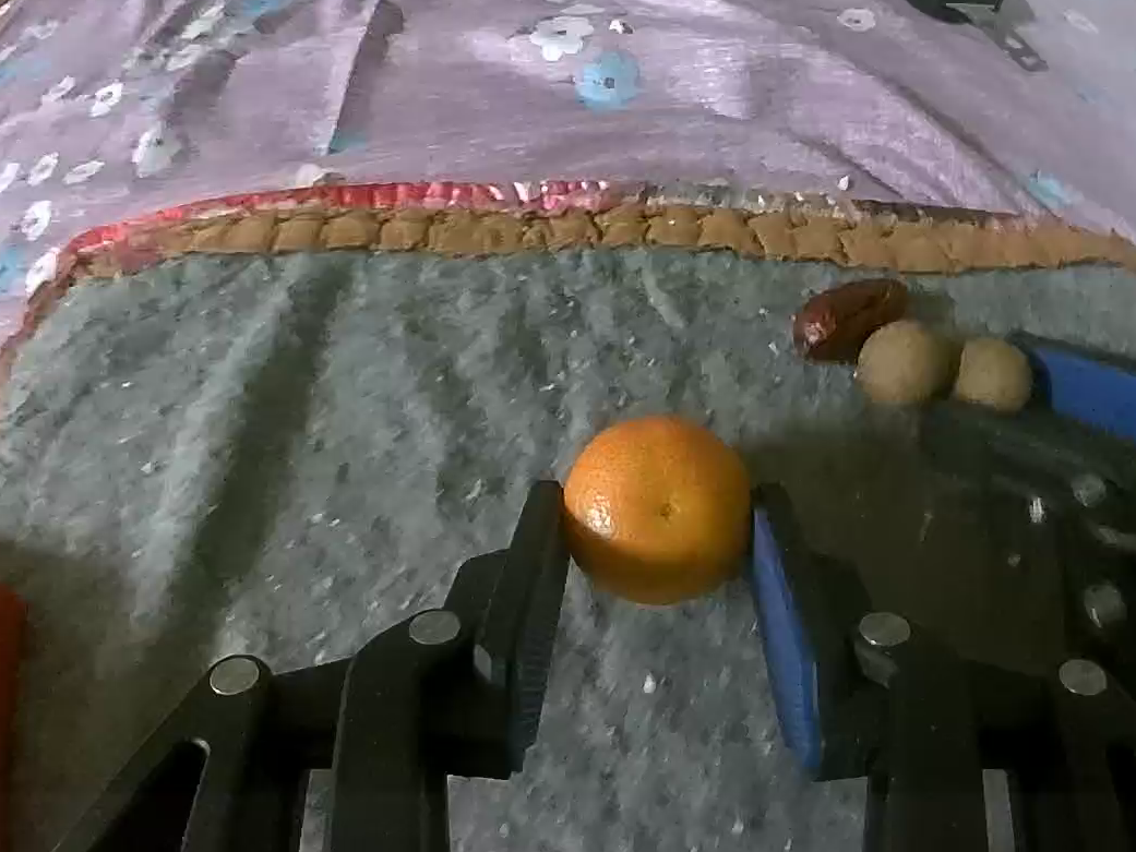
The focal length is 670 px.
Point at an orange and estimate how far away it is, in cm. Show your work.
Location: (659, 520)
Edges: (654, 416), (660, 603)
Span in pixels = sqrt((660 - 654)**2 + (603 - 416)**2) = 187 px
Actual span ~ 3.2 cm
Depth = focal length * actual span / span in pixels = 670 * 3.2 / 187 = 11.5 cm
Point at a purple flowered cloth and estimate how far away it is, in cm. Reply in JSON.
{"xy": [707, 23], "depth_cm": 21.6}
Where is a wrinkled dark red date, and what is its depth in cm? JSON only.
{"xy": [835, 319], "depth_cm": 14.9}
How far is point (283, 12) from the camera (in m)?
0.24
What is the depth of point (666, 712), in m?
0.12
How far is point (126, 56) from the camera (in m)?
0.23
